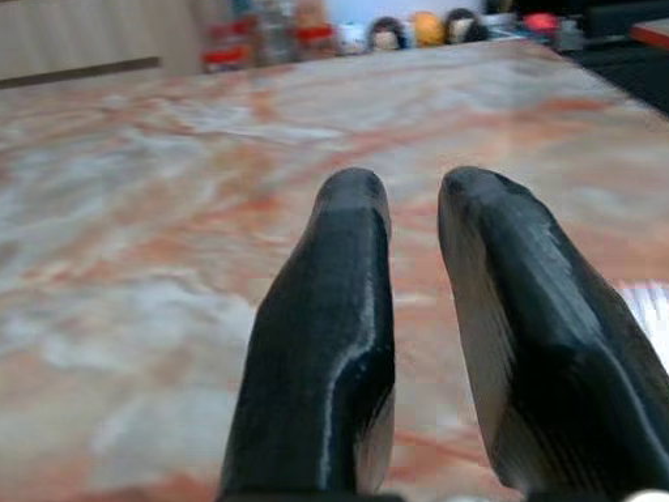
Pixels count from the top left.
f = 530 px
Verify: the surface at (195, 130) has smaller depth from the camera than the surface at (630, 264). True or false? False
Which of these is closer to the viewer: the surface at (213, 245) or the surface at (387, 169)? The surface at (213, 245)
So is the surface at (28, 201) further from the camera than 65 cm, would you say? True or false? False
